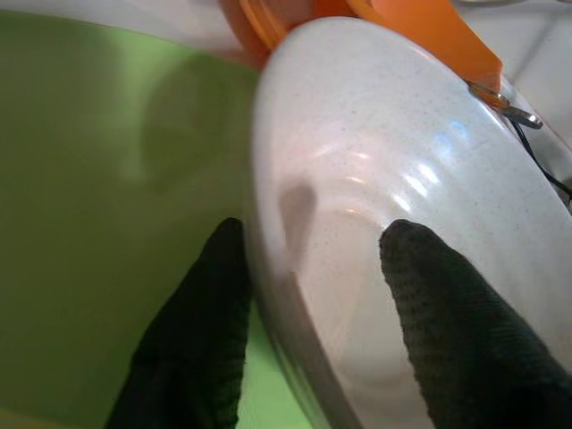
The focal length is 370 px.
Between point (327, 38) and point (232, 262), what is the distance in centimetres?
8.0

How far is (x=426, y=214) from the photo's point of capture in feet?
0.551

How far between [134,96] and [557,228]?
0.188 m

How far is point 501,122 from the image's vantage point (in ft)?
0.519

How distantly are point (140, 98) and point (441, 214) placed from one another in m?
0.140

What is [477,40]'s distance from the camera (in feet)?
0.938

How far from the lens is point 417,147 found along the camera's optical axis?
0.537 ft

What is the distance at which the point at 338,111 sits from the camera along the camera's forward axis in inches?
5.47

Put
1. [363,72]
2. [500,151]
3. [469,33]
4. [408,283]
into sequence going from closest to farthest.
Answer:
1. [408,283]
2. [363,72]
3. [500,151]
4. [469,33]

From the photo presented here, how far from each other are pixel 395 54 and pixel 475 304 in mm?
109

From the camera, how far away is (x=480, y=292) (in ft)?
0.217

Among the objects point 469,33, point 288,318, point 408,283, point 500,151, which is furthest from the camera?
point 469,33

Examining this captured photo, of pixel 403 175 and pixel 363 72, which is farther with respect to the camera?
pixel 403 175

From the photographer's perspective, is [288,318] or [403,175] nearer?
[288,318]

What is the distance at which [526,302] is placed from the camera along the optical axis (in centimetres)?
16.1

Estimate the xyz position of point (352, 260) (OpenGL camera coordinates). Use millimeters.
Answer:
(26, -17, -150)

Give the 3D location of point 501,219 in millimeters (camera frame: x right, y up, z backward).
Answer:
(99, 0, -167)

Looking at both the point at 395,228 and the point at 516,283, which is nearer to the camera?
the point at 395,228

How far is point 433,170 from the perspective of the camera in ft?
0.548

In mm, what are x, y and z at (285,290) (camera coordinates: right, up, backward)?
(-1, -12, -62)

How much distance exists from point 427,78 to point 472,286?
0.111 m

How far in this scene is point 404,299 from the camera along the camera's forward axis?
0.084m
